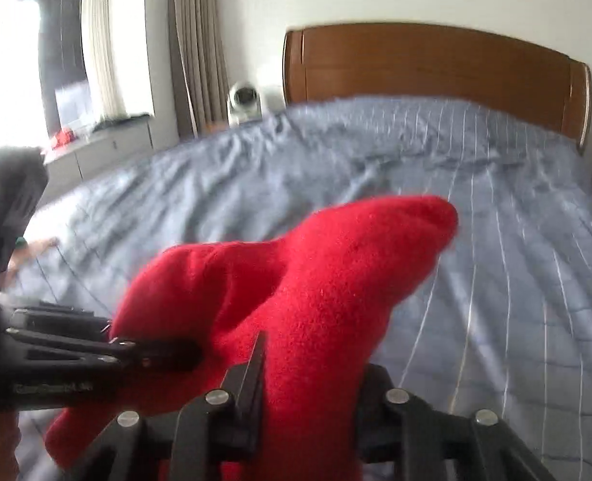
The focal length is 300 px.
Operator: Report the depth value at the surface at x=423, y=140. Answer in cm. Reply in plain English.
Robot: It's about 92.1 centimetres away.
Operator: the surface at x=449, y=143 or the surface at x=177, y=130 nearer to camera
Reply in plain English.
Robot: I'd say the surface at x=449, y=143.
Operator: Quick one: the surface at x=150, y=257 or the surface at x=499, y=145, which is farther out from the camera? Reply in plain English.
Robot: The surface at x=499, y=145, by depth.
Operator: how far away is the surface at x=423, y=140 from the surface at x=465, y=312
Answer in cm. Reply in plain English.
Robot: Roughly 83.2 centimetres in a straight line.
Operator: So how far away from us is the surface at x=551, y=220 in this picture? Answer in cm. Reply in plain English.
Robot: Maybe 42.8 centimetres.
Operator: Give me the depth of the surface at x=465, y=312. Answer in cm. Reply in plain English.
Robot: The camera is 25.4 centimetres from the surface at x=465, y=312.
